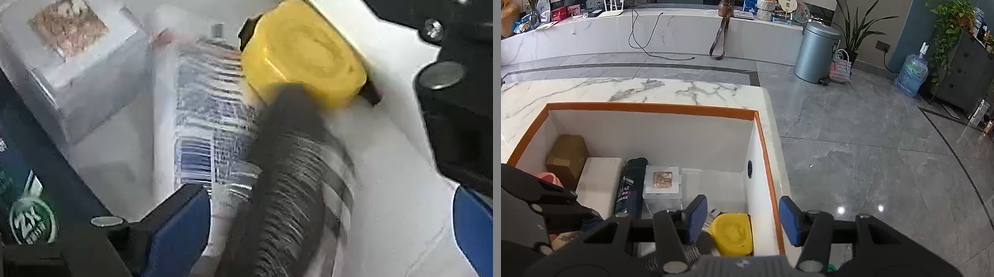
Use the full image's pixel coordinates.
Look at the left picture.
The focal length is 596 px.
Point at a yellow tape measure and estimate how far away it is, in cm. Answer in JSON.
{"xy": [305, 56], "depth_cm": 24.4}
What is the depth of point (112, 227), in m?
0.098
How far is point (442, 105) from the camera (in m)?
0.083
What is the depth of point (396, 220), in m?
0.252
